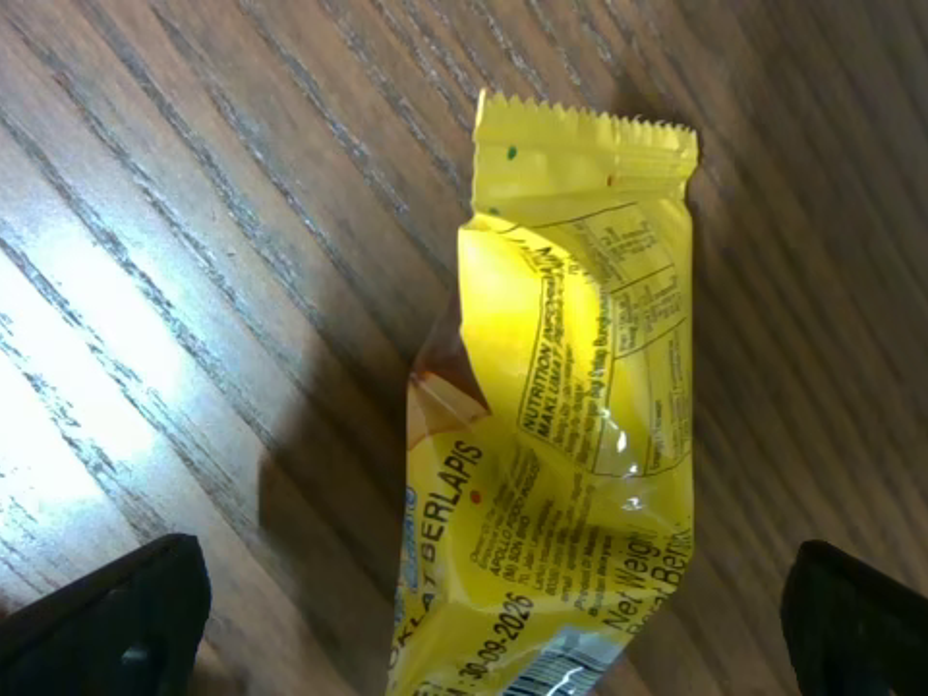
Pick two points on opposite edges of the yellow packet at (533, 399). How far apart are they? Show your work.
Actual size: about 4.3 cm
Edges: (408, 391), (692, 411)
Size in pixels = sqrt((692 - 408)^2 + (411 - 391)^2) = 285 px
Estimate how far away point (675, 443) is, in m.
0.089
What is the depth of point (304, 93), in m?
0.097
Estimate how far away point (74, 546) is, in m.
0.109
